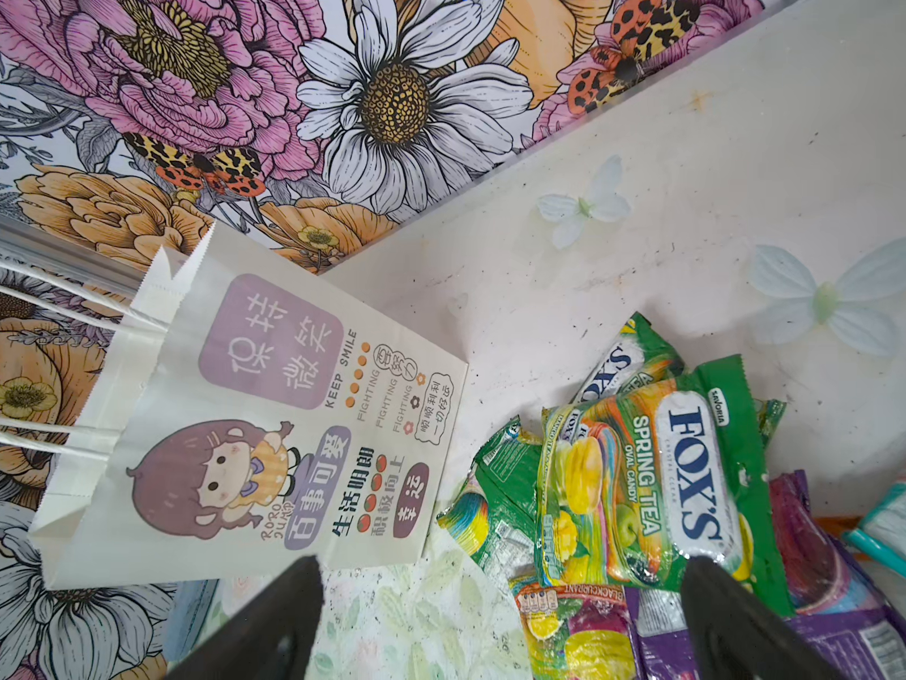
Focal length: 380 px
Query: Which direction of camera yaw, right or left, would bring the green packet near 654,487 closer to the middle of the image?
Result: Right.
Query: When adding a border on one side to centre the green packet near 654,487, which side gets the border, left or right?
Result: Right.
